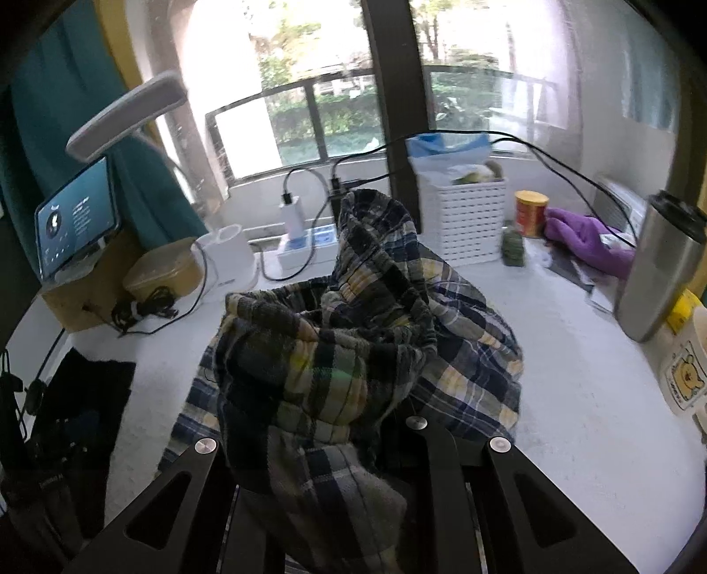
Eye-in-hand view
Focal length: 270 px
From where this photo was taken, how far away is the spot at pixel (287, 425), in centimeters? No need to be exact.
6 cm
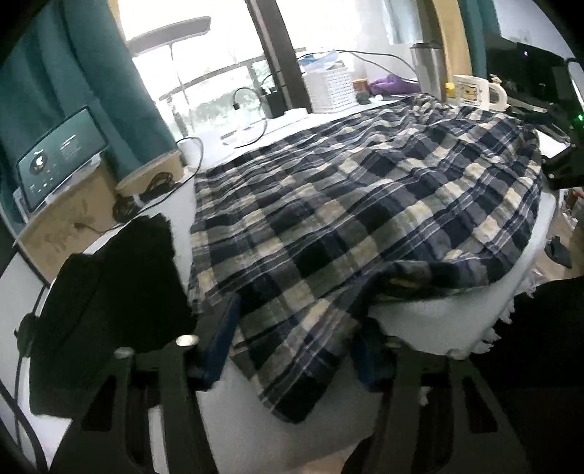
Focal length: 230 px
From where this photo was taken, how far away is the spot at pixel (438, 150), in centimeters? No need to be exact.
16 cm
